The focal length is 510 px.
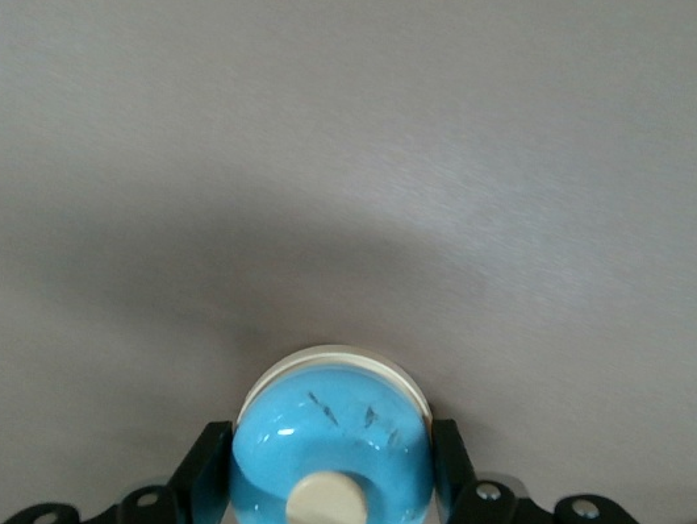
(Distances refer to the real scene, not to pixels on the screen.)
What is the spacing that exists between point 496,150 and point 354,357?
0.08 m

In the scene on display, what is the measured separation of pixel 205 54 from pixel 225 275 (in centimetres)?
7.0

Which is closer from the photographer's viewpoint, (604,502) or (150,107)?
(604,502)

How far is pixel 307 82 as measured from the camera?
0.16 m

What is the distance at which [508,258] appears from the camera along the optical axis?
0.16 metres

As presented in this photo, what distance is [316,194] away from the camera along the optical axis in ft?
0.53

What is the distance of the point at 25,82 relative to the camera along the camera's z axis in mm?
161

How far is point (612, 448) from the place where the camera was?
163mm

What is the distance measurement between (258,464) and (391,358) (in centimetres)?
5.3

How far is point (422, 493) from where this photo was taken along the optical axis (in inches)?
5.34

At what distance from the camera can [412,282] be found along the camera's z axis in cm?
16.1

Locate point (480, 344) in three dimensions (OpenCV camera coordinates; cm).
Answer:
(4.2, 2.6, 16.2)

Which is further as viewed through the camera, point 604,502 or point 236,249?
point 236,249

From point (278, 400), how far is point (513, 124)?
10.9cm

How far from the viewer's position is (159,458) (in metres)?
0.17

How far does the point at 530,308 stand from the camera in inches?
6.33

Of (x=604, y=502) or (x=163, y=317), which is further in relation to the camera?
(x=163, y=317)

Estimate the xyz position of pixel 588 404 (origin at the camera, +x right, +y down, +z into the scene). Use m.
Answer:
(0.078, 0.046, 0.162)

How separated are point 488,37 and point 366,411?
0.12 m

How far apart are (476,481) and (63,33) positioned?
0.577 feet

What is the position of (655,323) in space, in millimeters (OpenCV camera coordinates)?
(99, 20, 160)
